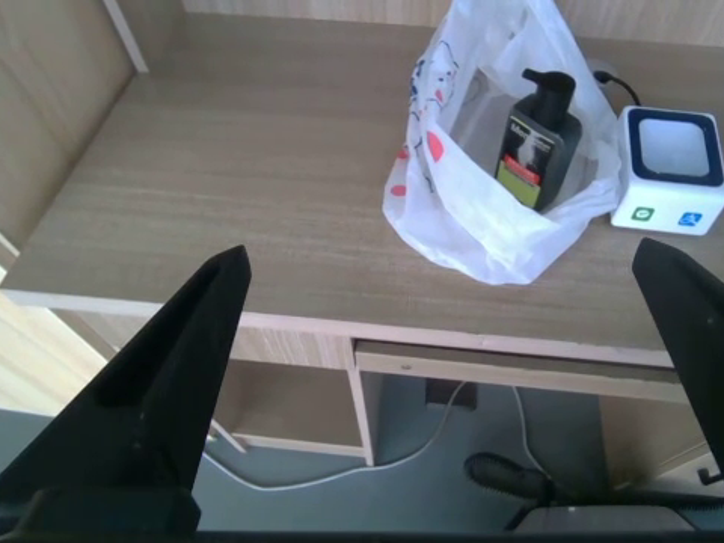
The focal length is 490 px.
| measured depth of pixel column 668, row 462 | 775 mm. |
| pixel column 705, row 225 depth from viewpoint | 450 mm. |
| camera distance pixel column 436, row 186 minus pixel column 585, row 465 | -553 mm. |
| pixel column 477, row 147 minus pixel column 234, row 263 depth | 423 mm. |
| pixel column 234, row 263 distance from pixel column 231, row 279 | 5 mm. |
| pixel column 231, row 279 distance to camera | 118 mm. |
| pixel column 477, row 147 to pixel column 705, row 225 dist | 234 mm. |
